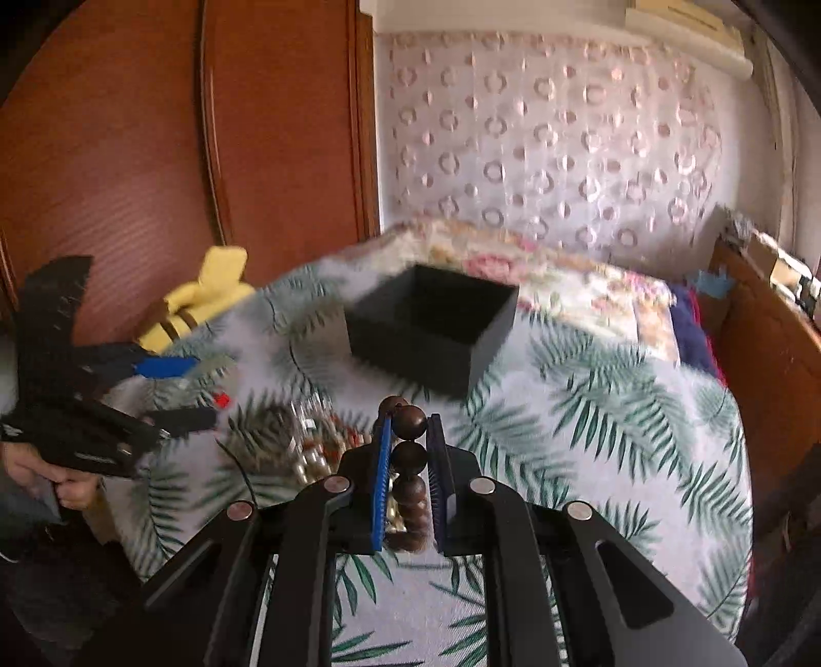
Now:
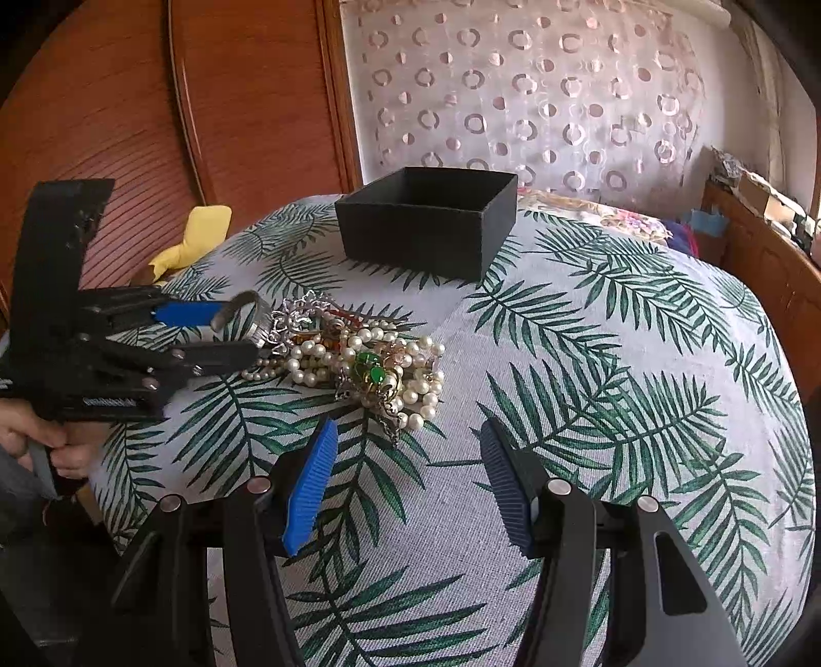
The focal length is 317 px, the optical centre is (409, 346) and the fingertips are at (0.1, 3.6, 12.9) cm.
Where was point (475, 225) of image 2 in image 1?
[465, 358]
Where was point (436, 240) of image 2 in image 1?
[429, 363]
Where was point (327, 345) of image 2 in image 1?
[327, 455]
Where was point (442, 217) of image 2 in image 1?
[437, 345]
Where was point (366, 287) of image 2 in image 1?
[365, 393]
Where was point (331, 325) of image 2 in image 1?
[333, 439]
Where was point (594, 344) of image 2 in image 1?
[552, 474]
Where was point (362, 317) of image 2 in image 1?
[358, 431]
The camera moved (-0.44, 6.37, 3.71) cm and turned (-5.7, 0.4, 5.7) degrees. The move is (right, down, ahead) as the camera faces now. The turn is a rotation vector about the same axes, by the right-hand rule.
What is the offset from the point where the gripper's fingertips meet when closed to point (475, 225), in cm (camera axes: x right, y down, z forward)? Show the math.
Match in image 1: (465, 358)
Lens distortion: too large to triangulate
Depth by eye ≈ 19.8 cm
Right of the camera ≈ 4.4 cm
Down from the camera ≈ -8.1 cm
From the fingertips = (right, down, depth) - fingertips = (4.4, -8.1, 19.8) - (0.1, 3.6, 12.9) = (4.3, -11.7, 6.9) cm
Would closing now pinch that exact spot? no
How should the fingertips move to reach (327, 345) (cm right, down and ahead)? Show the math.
Match in image 1: (327, 455)
Lens distortion: too large to triangulate
Depth by eye ≈ 18.1 cm
Right of the camera = (x - centre x) · depth / focal length = (327 - 409) · 18.1 / 317 = -4.7 cm
Down from the camera = (y - centre y) · depth / focal length = (345 - 346) · 18.1 / 317 = -0.1 cm
From the fingertips = (right, down, depth) - fingertips = (-4.7, -0.1, 18.1) - (0.1, 3.6, 12.9) = (-4.8, -3.7, 5.2) cm
Would closing now pinch that exact spot? no
